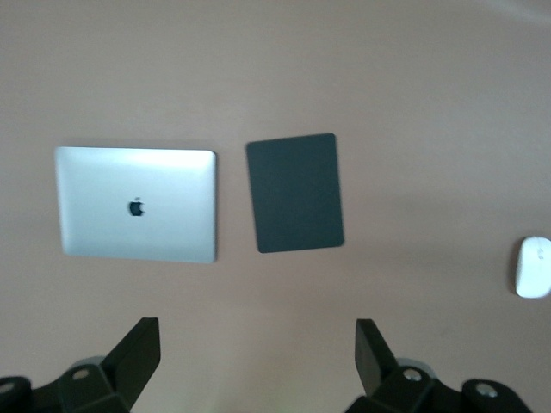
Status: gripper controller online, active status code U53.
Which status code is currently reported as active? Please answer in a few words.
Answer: Status code U53
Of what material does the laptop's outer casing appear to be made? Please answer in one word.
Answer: Metal
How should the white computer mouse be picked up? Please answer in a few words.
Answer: Gently, by its sides.
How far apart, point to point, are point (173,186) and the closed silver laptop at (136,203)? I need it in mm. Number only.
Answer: 82
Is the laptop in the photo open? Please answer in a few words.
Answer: No, it is closed.
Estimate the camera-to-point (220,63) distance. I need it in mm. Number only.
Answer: 589
